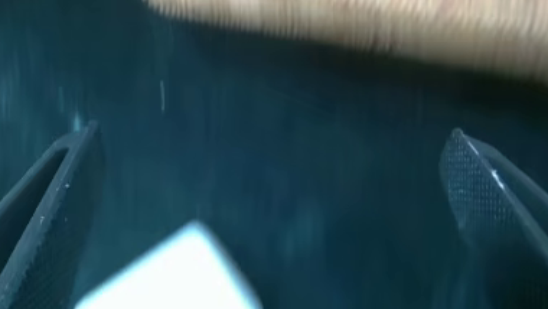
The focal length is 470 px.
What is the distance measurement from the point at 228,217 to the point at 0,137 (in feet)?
0.408

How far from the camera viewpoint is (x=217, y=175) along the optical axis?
233 mm

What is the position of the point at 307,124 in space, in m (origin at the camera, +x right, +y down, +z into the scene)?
(0.016, -0.014, 0.234)

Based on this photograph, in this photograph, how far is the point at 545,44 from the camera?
203 mm

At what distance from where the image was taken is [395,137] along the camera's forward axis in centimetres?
23.5

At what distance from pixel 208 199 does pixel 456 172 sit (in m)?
0.136

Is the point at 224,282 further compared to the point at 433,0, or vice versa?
the point at 224,282

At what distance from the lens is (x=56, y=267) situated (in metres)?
0.091

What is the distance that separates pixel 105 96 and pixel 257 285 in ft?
0.401

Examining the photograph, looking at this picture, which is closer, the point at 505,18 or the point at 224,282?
the point at 505,18

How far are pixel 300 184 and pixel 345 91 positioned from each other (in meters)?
0.050

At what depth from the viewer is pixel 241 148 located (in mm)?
233

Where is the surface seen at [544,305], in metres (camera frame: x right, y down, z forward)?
(0.049, 0.027, 0.088)

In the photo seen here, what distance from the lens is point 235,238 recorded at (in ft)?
0.769

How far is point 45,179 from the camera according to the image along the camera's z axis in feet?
0.317

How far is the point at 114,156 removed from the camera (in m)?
0.232

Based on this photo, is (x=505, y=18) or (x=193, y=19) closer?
(x=505, y=18)

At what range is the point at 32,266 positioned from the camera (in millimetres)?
79

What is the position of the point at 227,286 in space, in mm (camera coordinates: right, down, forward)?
(-22, 62, 217)

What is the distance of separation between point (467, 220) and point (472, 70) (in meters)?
0.140

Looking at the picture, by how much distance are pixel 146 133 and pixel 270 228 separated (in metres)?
0.078
